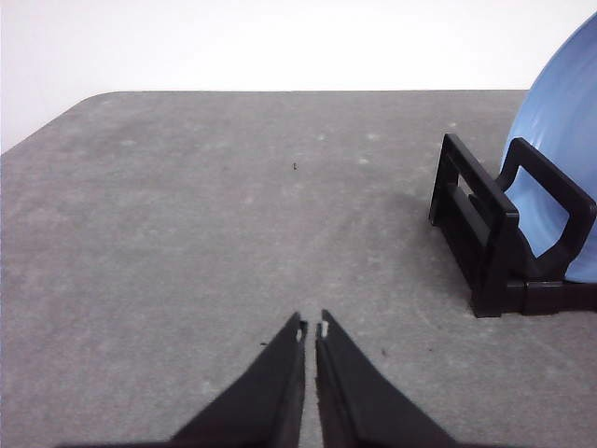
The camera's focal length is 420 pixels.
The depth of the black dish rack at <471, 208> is 310 millimetres.
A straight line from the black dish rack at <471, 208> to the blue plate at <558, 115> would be 117 millimetres long.
